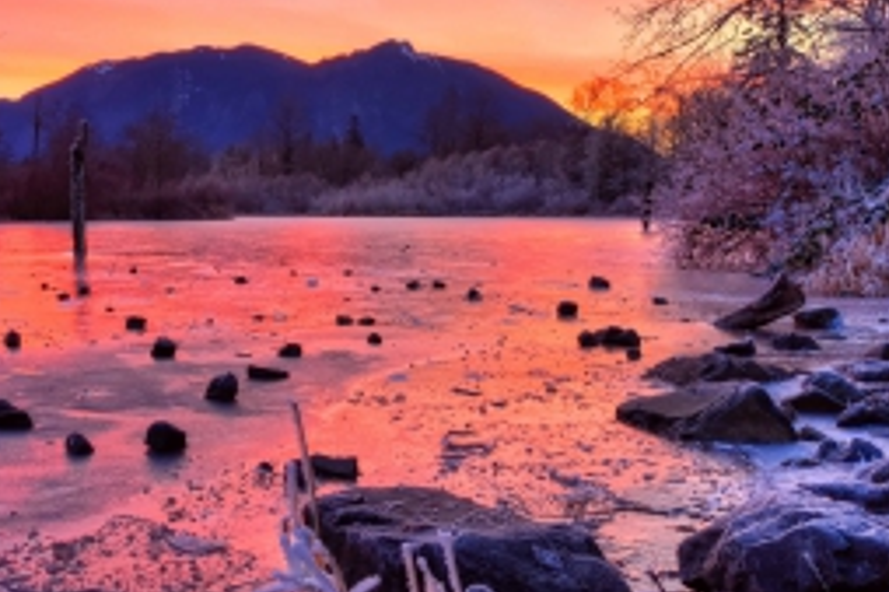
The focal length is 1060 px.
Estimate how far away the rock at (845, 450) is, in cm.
395.3
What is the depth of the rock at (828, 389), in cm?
508.2
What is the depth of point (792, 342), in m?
7.307
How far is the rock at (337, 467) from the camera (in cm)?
388.7
